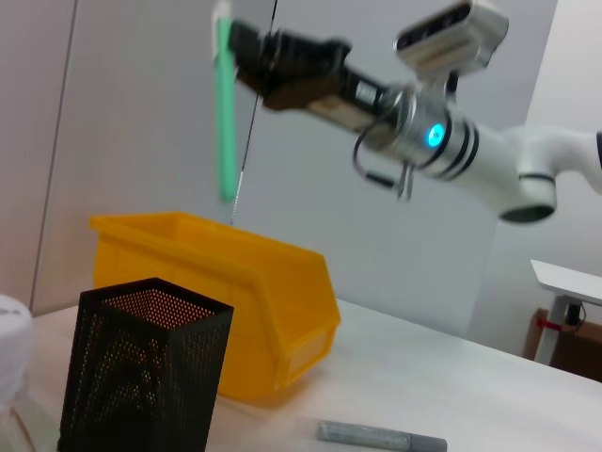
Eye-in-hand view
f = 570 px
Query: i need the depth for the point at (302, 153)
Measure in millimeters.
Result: Around 867 millimeters
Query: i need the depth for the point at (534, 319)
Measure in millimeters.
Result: Around 2445 millimeters
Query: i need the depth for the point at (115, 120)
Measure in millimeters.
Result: Around 607 millimeters
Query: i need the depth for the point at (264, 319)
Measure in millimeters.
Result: Around 455 millimeters
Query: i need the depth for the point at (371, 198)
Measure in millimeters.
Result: Around 841 millimeters
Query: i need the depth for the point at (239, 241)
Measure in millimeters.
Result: Around 597 millimeters
